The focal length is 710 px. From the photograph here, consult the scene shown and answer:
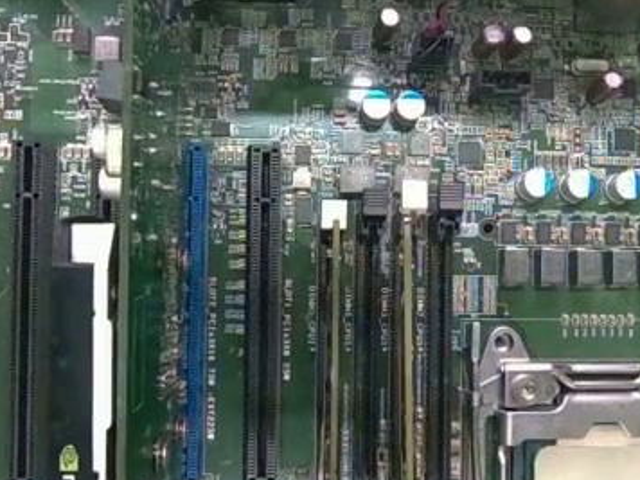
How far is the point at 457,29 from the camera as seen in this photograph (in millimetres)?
201

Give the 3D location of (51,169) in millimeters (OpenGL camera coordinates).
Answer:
(-72, 19, -196)

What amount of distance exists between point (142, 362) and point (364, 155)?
0.295ft

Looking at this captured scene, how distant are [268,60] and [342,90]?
0.073ft

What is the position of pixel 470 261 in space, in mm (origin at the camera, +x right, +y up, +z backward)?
(43, -6, -199)

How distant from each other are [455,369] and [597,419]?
1.64 inches

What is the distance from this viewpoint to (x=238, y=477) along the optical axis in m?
0.196

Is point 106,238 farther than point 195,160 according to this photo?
No

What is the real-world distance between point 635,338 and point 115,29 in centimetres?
17.1

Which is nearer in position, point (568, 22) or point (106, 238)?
point (106, 238)

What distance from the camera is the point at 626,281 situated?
0.637 feet

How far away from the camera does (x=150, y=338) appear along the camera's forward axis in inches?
5.66

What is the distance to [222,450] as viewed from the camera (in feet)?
0.643

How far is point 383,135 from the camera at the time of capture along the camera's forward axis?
0.201m

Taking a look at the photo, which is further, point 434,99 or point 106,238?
point 434,99

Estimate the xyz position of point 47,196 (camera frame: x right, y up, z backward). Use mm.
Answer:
(-72, 11, -194)

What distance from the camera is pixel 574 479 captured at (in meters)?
0.190

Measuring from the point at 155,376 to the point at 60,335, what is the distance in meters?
0.026

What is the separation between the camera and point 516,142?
201mm

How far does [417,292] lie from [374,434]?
4.1 centimetres

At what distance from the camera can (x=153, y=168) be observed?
5.69 inches
